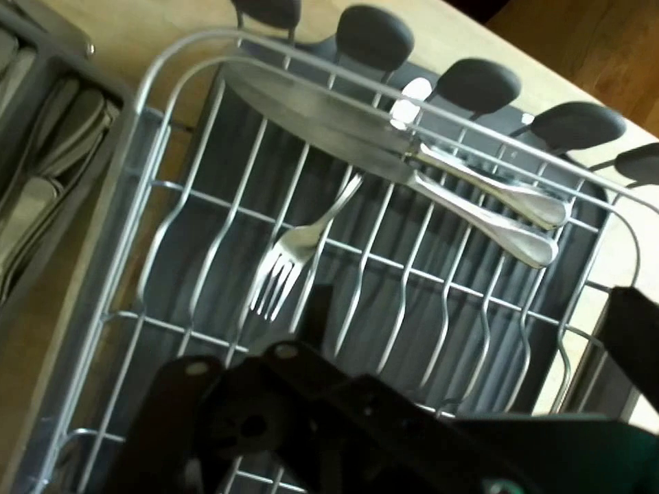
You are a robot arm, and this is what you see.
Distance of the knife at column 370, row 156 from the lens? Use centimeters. 33.0
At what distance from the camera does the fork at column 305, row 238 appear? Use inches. 13.2
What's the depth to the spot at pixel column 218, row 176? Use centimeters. 34.5
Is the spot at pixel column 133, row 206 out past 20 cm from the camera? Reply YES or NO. YES.
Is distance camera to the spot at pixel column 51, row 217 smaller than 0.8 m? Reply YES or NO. YES.
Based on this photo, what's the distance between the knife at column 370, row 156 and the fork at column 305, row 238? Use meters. 0.069
